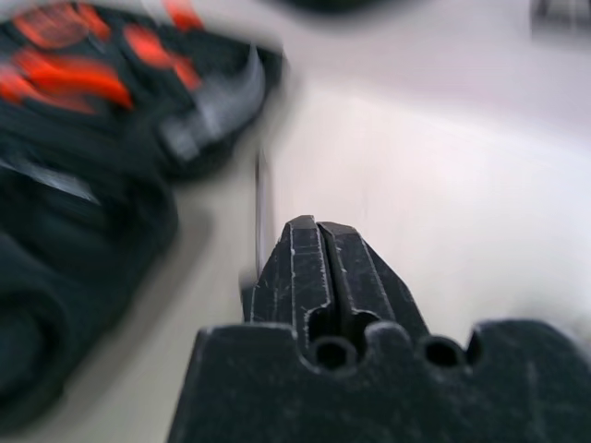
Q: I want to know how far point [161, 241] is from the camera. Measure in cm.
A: 17.7
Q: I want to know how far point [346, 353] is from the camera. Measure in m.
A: 0.061
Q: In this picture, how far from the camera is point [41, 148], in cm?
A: 20.9
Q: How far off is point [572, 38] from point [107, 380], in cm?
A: 37.4
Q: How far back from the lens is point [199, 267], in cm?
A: 18.3
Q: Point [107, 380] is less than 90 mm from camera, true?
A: No
